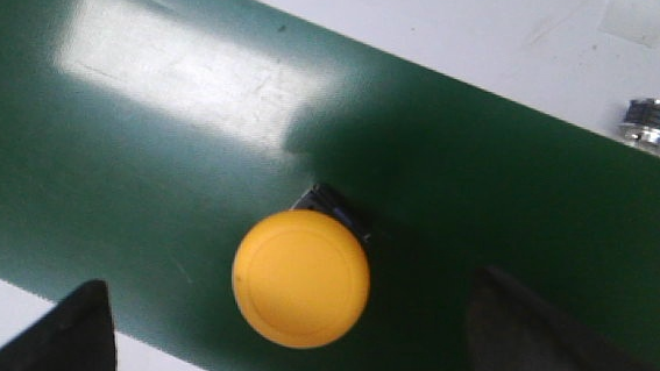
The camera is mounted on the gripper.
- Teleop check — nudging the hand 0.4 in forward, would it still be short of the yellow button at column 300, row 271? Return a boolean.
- True
